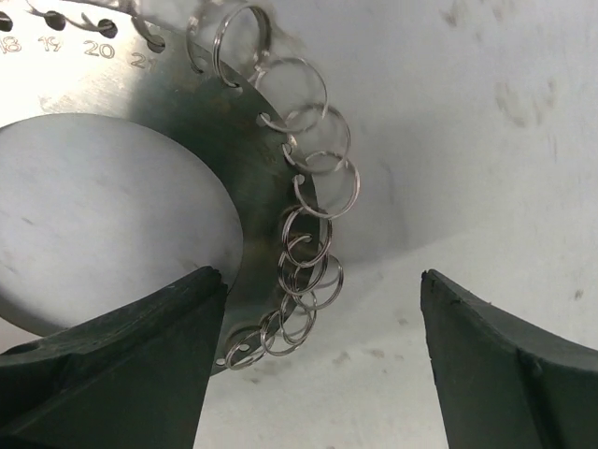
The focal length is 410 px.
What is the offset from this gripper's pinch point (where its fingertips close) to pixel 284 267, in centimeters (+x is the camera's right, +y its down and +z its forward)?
(-1.3, -0.3, 0.2)

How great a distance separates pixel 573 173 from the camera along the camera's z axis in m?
0.155

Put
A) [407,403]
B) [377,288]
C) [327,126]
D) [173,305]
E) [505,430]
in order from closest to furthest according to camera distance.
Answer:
[505,430]
[173,305]
[327,126]
[377,288]
[407,403]

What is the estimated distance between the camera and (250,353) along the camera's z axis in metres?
0.169

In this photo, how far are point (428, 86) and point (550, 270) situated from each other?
0.112 meters

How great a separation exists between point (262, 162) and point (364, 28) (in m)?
0.051

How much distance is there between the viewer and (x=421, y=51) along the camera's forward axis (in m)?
0.125

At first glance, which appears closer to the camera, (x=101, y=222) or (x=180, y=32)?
(x=180, y=32)

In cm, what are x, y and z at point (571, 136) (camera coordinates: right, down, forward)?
(10.5, -3.4, 14.7)

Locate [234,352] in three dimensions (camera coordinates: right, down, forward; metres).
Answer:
(-0.026, 0.052, 0.167)

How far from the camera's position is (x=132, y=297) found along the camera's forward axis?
153mm

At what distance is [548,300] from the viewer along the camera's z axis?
0.617 ft

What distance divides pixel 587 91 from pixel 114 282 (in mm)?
185

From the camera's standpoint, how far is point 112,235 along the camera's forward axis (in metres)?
0.140

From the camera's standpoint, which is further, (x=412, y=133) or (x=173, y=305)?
(x=412, y=133)

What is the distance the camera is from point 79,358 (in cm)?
7.1

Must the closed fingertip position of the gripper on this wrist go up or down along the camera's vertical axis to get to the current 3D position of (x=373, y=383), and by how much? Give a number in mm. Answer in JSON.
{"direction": "down", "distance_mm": 60}

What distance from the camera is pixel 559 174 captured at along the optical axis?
0.507 feet

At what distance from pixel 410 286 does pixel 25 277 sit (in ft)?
0.467

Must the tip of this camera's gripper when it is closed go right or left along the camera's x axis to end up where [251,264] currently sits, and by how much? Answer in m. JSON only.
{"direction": "left", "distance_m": 0.025}

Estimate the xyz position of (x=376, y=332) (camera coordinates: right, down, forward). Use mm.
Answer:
(35, 49, 180)

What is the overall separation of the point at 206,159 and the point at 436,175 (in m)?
0.082

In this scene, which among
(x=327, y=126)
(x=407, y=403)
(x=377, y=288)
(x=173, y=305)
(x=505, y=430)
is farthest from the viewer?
(x=407, y=403)

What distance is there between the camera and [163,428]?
101mm

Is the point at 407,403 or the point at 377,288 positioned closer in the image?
the point at 377,288

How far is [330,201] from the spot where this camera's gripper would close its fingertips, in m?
0.027

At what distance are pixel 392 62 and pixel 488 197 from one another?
0.221ft
